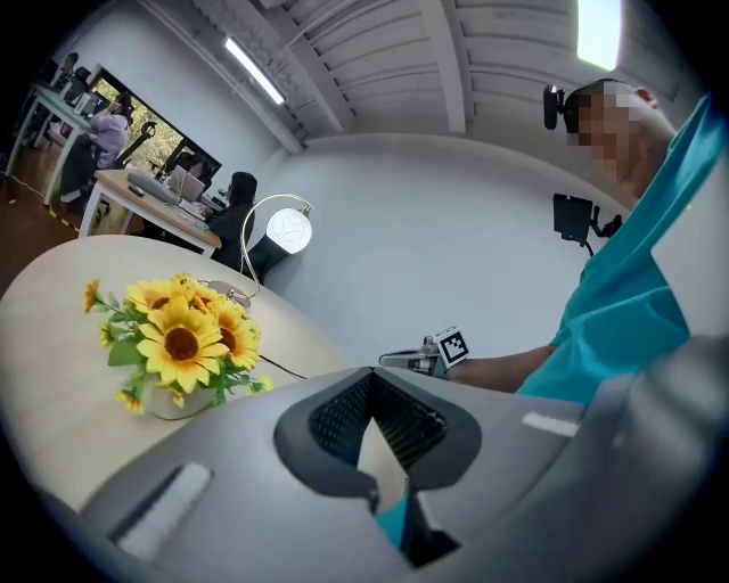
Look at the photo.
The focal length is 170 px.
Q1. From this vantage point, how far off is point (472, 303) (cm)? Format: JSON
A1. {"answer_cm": 102.8}

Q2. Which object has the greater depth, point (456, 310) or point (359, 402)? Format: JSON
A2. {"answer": "point (456, 310)"}

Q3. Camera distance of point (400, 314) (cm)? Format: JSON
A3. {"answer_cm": 118.0}

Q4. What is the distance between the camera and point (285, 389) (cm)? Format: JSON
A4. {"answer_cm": 6.9}

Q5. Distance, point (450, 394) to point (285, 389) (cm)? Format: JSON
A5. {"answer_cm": 7.6}

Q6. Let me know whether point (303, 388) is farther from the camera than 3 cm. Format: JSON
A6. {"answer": true}

